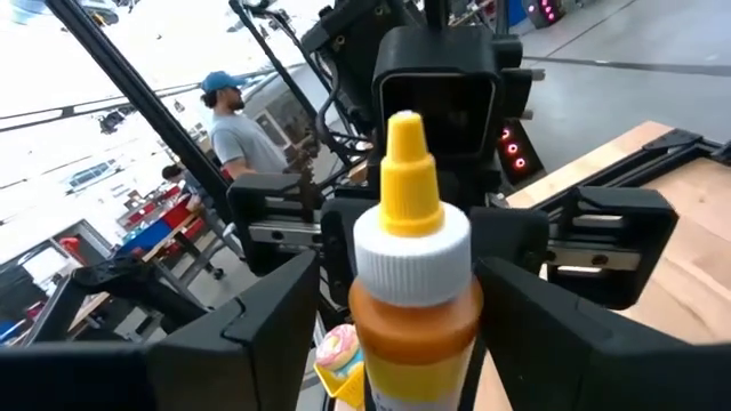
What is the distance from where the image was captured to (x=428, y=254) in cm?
7.8

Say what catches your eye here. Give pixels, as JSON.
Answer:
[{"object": "person", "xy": [234, 126]}]

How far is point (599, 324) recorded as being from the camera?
62 mm

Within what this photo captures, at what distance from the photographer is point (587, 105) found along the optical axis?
2880 millimetres

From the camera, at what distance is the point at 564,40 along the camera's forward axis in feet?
14.750

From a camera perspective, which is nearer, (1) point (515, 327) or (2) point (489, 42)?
(1) point (515, 327)

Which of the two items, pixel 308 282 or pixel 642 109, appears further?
pixel 642 109

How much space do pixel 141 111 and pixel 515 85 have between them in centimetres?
66.7

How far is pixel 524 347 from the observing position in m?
0.076

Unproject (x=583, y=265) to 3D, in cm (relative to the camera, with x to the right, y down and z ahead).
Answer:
(9.3, 2.7, 15.6)

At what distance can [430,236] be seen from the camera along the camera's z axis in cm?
8.2

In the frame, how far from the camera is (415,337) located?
0.280 ft

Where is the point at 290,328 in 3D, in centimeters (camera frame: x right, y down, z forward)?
(-1.6, 2.7, 7.9)

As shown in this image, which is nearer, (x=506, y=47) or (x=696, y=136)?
(x=506, y=47)

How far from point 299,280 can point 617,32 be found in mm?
4818

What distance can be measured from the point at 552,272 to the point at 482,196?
4.4cm

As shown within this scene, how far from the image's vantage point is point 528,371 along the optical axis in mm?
75

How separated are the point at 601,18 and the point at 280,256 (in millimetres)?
5526
